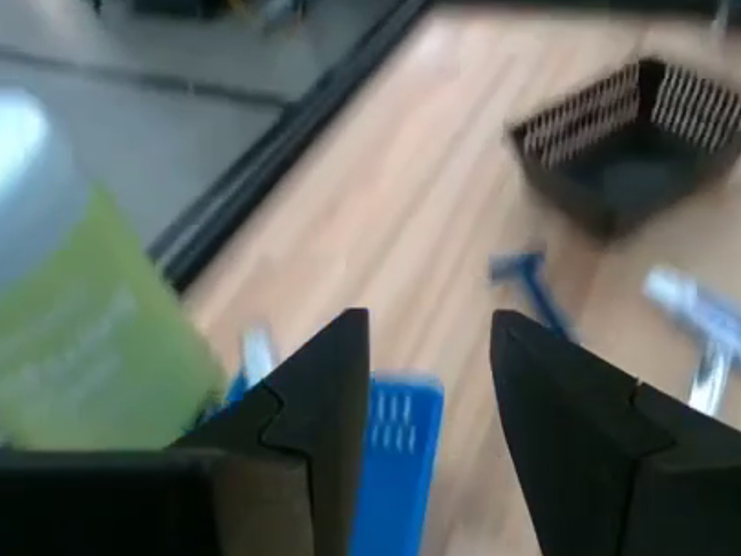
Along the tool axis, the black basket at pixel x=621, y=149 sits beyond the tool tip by 0.370 metres.
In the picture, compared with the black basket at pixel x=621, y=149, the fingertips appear lower.
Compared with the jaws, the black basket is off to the right.
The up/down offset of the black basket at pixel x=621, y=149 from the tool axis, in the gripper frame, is 0.038 metres down.
